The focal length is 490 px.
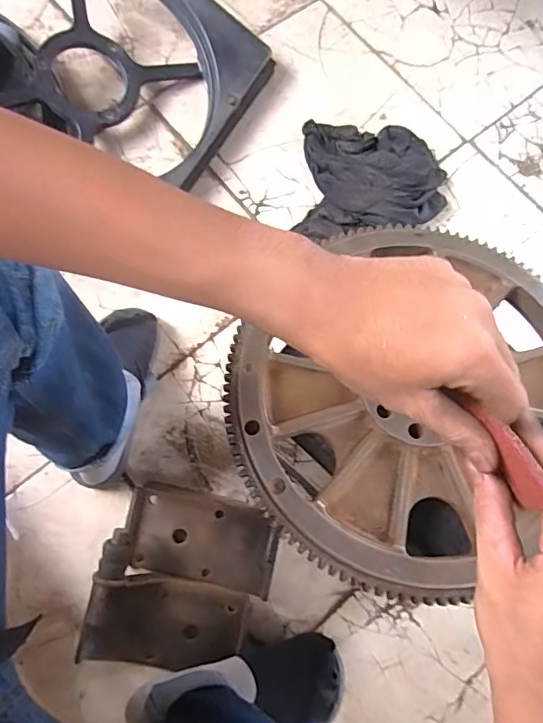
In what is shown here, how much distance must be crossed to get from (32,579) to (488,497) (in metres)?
0.61

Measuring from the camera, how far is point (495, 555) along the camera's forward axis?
24.2 cm

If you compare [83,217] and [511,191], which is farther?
[511,191]

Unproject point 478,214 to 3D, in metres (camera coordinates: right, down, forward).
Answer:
(0.356, -0.253, 0.843)

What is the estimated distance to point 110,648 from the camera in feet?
2.01

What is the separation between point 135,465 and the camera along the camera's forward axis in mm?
686

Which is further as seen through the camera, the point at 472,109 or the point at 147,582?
the point at 472,109

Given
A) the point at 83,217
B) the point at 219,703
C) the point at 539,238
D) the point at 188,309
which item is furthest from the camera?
the point at 539,238

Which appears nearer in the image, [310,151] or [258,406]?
[258,406]

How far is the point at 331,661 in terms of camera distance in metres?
0.60

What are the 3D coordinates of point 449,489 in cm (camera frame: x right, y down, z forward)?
(14.0, 10.1, 38.6)

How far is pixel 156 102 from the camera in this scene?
2.782ft

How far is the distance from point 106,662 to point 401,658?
38.5 centimetres

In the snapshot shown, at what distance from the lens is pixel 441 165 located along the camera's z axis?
0.87 metres

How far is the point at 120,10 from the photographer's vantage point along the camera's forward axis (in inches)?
35.57

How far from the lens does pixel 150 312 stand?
72.5cm

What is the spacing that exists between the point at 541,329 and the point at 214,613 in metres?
0.51

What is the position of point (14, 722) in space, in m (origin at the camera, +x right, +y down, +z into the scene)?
(-0.190, 0.267, 0.362)

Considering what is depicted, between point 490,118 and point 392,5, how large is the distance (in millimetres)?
304

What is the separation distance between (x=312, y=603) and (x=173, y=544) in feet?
0.67

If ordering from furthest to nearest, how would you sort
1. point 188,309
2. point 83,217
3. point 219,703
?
point 188,309
point 219,703
point 83,217

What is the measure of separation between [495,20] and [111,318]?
928mm

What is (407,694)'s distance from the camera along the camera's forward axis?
0.64m
